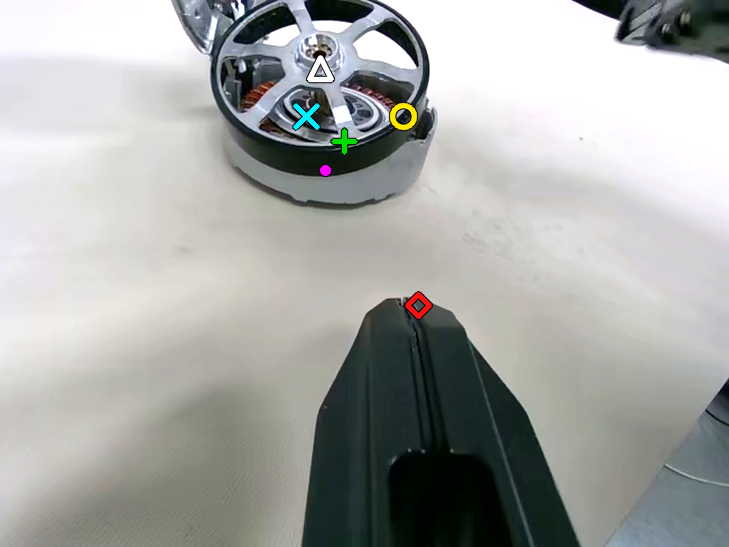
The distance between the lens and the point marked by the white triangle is 6.9 inches.
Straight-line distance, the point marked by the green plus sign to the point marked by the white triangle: 1.2 inches.
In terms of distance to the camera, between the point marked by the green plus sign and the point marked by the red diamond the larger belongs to the point marked by the green plus sign.
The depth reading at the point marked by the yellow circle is 7.0 inches.
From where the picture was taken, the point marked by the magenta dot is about 7.0 inches away.
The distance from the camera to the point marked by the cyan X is 7.0 inches.
